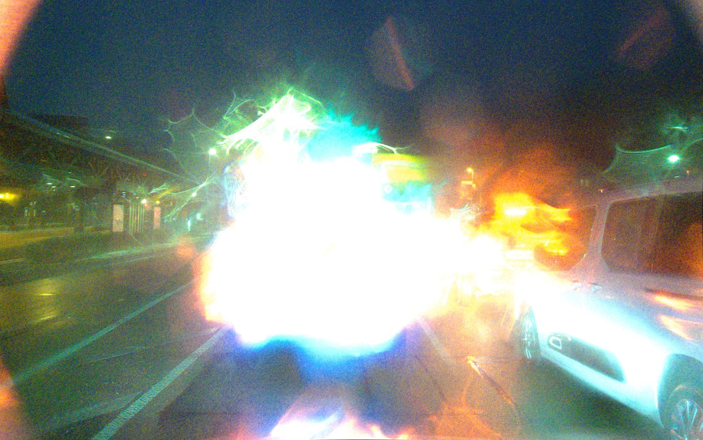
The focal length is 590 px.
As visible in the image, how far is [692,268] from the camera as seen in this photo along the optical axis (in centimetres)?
342

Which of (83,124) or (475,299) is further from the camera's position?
(83,124)

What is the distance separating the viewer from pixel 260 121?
2341 cm

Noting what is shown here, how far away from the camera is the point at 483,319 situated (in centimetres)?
953

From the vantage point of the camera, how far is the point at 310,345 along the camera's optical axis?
5.48 metres

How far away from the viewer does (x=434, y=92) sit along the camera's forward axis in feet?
161

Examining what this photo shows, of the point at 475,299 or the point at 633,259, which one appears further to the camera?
the point at 475,299

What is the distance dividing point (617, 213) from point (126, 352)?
5243 mm

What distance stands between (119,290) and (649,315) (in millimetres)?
11152

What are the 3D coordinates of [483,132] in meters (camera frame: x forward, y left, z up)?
(47.97, -10.24, 6.51)

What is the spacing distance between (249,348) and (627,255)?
3.37 metres

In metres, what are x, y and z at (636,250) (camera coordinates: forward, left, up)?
(4.27, -2.02, -0.23)

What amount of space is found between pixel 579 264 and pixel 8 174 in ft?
53.7

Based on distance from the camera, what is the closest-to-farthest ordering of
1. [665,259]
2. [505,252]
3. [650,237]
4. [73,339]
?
1. [665,259]
2. [650,237]
3. [73,339]
4. [505,252]

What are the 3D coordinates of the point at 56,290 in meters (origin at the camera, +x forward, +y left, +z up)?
(12.28, 6.25, -1.47)

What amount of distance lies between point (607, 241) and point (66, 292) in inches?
441

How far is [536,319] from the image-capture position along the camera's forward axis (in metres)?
6.19

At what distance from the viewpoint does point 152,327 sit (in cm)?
822

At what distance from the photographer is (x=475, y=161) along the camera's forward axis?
4744 cm

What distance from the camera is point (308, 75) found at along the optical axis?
5.57 m

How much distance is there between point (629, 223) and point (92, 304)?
29.8ft

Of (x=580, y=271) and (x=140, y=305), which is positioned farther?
(x=140, y=305)

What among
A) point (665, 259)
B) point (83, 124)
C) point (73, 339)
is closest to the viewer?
point (665, 259)
